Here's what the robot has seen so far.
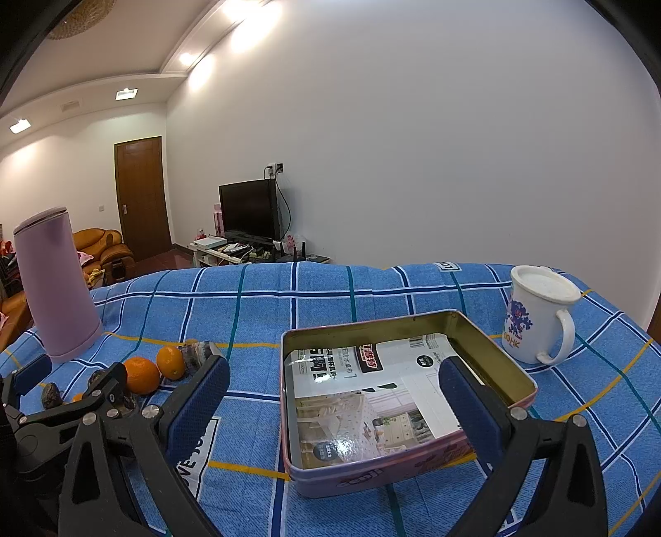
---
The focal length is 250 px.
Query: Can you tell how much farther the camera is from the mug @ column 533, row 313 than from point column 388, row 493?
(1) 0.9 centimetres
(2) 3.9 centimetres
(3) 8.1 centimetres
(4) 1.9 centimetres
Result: 3
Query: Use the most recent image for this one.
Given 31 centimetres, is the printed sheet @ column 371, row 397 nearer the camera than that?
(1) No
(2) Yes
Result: 2
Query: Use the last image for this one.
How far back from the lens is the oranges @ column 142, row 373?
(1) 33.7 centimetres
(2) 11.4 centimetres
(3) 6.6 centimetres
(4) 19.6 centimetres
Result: 4
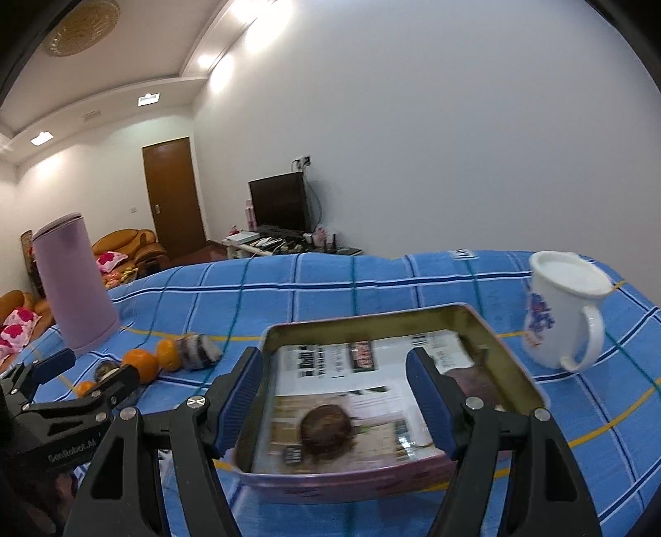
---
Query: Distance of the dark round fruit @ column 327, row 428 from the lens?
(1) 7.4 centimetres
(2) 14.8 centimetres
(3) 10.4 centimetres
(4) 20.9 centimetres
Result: 2
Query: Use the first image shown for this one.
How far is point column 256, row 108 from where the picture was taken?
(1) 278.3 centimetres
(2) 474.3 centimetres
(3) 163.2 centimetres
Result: 3
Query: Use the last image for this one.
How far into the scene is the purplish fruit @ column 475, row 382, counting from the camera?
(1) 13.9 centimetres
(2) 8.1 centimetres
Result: 1
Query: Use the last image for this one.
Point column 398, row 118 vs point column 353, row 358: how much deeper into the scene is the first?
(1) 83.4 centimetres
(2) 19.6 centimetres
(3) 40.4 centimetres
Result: 1
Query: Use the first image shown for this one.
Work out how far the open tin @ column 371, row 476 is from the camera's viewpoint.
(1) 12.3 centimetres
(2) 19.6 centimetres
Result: 1
